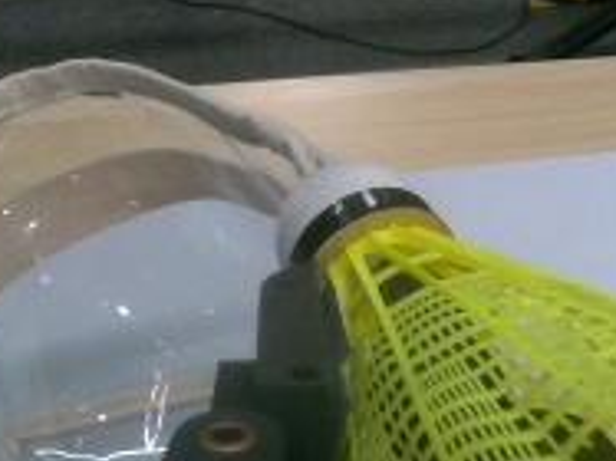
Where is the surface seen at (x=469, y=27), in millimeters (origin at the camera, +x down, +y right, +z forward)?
(-456, 363, 1666)

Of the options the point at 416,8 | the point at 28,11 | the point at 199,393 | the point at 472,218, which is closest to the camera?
the point at 199,393

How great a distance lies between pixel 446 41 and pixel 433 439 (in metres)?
1.631

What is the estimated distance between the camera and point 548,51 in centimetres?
159.2

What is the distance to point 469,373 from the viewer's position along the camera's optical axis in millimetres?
82

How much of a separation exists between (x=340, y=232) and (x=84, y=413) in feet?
0.722

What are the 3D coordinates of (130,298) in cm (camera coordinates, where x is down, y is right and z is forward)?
(3.3, -8.6, 34.1)

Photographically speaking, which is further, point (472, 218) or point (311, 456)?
point (472, 218)

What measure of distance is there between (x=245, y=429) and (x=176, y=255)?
0.290 m

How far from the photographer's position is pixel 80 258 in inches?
13.66

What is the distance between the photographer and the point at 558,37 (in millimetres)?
1667

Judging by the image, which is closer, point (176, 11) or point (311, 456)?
point (311, 456)

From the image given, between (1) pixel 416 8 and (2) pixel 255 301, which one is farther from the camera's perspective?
(1) pixel 416 8

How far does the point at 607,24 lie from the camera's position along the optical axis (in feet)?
5.124

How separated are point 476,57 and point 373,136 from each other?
4.040 ft

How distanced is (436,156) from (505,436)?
1.305 ft

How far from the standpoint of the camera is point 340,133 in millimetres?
458

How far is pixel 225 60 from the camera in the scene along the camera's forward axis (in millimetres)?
1460

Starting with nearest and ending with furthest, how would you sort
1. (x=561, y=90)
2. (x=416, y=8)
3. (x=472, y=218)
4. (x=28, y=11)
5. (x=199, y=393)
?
1. (x=199, y=393)
2. (x=472, y=218)
3. (x=561, y=90)
4. (x=28, y=11)
5. (x=416, y=8)

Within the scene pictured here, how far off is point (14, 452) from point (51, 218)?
0.113 metres

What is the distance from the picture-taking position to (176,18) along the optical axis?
4.946 feet

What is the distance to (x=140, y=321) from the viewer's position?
33.4 cm

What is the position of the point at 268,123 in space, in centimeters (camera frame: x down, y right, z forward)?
(-2.6, -1.0, 17.5)
